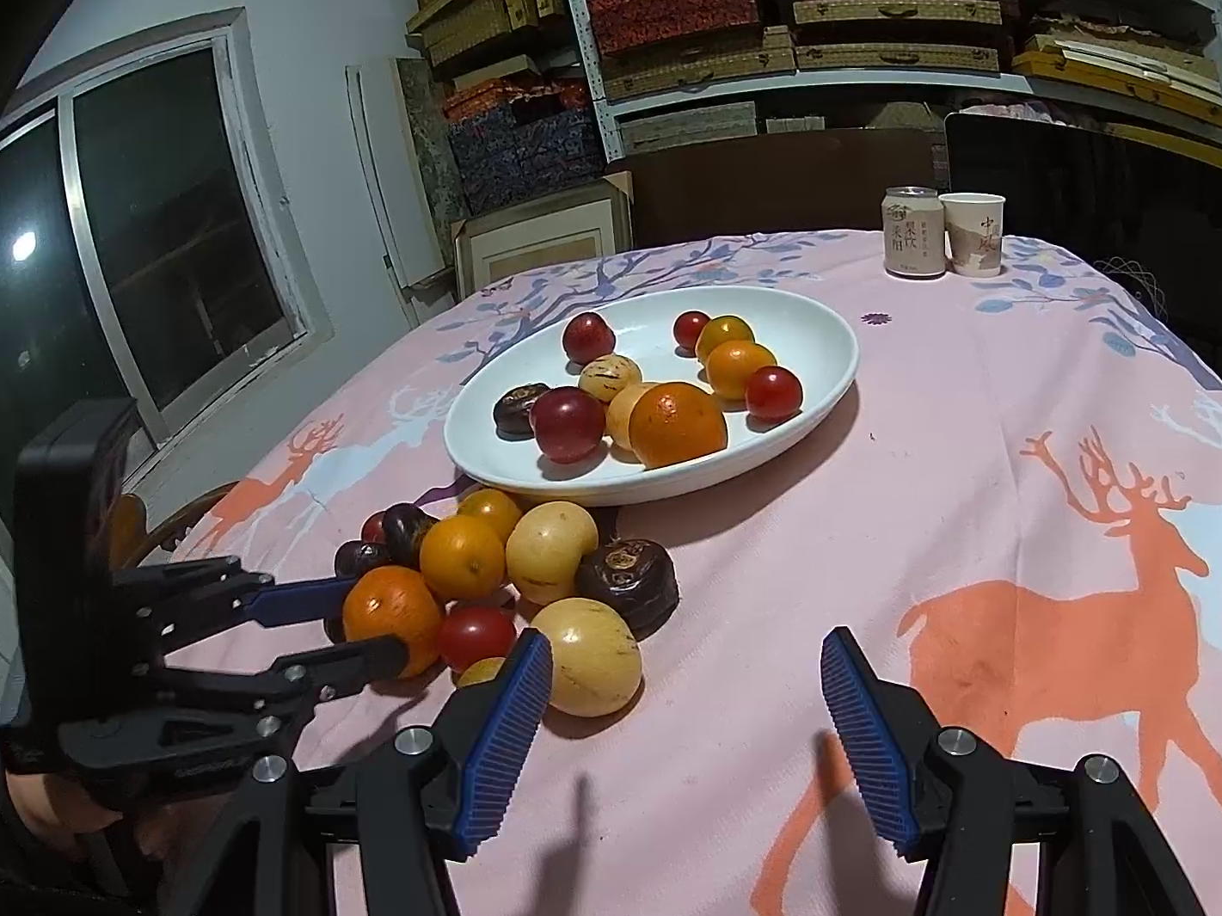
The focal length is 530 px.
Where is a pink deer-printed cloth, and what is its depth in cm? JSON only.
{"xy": [985, 519], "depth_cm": 19.7}
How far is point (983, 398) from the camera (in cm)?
27.3
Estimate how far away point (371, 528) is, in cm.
24.3
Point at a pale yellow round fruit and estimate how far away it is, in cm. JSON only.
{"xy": [592, 655], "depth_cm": 15.8}
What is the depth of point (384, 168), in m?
1.197
